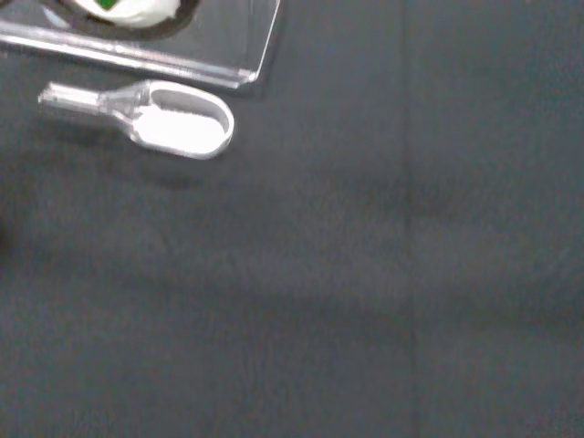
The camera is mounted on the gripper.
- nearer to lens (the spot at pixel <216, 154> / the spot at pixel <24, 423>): the spot at pixel <24, 423>
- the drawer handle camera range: drawer handle not found
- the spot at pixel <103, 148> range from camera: 29.6 centimeters
